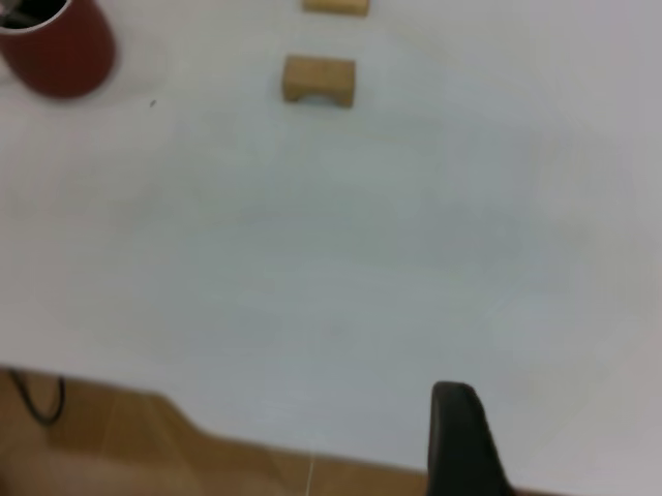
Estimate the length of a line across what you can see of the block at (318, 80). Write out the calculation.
Actual size: about 6.0 cm
Endpoints: (284, 77), (355, 84)
Size in the image = sqrt((355 - 284)^2 + (84 - 77)^2) = 71 px
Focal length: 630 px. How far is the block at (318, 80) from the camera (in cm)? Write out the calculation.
Depth = focal length * actual size / size in the image = 630 * 6.0 / 71 = 53.2 cm
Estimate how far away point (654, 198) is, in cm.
51.7
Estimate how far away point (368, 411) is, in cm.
45.4
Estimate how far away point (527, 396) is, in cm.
45.9
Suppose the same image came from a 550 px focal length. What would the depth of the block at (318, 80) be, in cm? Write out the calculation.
Depth = focal length * actual size / size in the image = 550 * 6.0 / 71 = 46.5 cm
